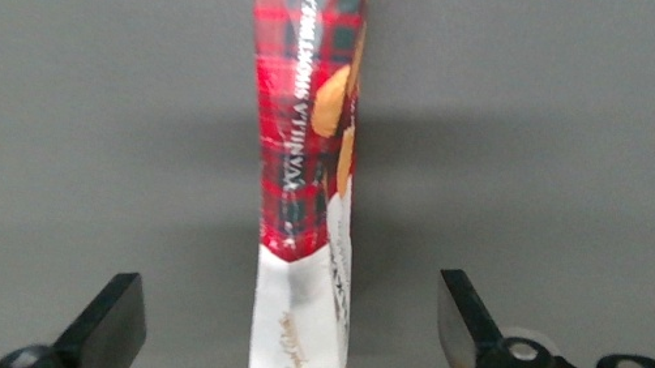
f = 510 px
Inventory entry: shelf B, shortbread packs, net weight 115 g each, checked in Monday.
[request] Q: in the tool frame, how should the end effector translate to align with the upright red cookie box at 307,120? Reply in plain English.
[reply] To point right at the upright red cookie box at 307,120, I need to shift 0.6 cm right and 4.7 cm up.
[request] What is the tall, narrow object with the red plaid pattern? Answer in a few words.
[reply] A food package, likely cookies
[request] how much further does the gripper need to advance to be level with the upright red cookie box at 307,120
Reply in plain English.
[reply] Measured along the approach axis, the fingertips are short of the upright red cookie box at 307,120 by 2.4 cm.
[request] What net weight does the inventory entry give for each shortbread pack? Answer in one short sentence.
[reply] Each pack has a net weight of 115 g.
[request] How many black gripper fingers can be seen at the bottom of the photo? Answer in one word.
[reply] Two
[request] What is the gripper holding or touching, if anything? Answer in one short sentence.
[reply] The gripper isn't holding or touching anything.
